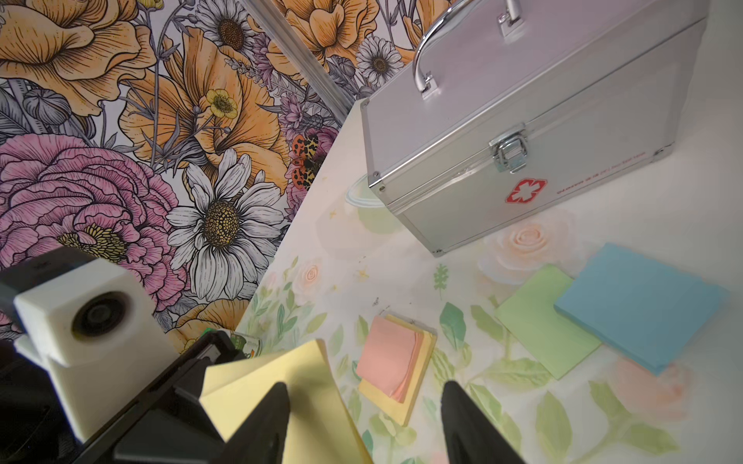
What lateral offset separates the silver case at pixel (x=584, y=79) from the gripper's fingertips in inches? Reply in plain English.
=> Just about 6.7 inches right.
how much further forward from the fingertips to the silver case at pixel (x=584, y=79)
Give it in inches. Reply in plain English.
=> Approx. 6.8 inches.
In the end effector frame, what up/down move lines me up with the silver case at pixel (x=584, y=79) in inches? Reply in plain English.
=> Roughly 4.1 inches up.
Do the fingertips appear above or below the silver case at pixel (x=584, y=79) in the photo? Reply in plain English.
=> The fingertips appear below the silver case at pixel (x=584, y=79) in the photo.
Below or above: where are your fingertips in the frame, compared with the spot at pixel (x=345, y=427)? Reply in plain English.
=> In the frame, the fingertips are above the spot at pixel (x=345, y=427).
